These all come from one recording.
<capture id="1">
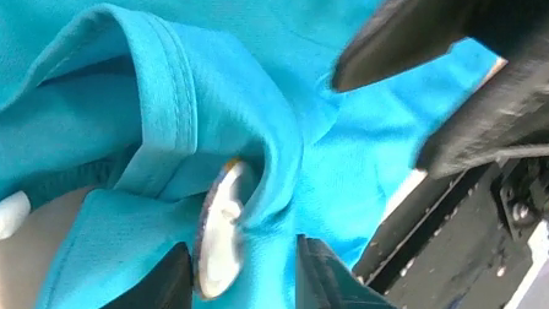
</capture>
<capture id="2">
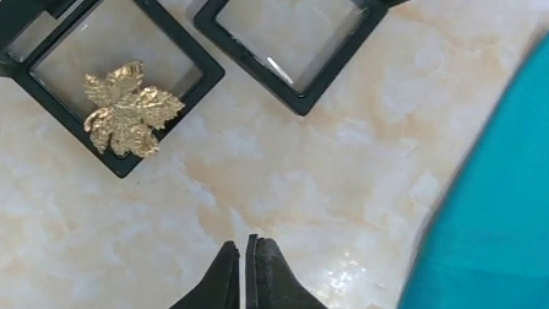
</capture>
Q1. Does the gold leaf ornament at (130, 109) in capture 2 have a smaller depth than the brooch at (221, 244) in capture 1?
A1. no

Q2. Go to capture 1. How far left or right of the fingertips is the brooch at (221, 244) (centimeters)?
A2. 0.8 centimetres left

